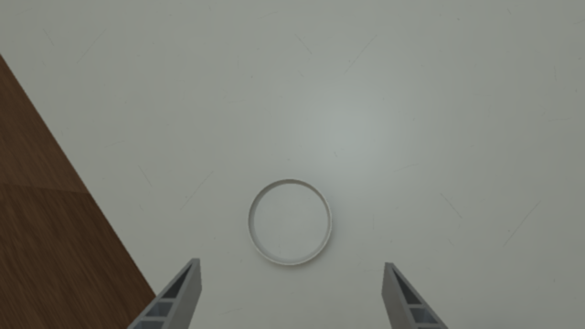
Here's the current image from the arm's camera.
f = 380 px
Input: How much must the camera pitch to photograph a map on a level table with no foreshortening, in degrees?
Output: 13
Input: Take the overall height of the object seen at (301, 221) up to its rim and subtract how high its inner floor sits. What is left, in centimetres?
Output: 1.0
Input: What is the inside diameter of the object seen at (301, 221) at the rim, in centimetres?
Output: 8.7
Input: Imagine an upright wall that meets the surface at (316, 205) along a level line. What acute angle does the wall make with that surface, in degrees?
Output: 90
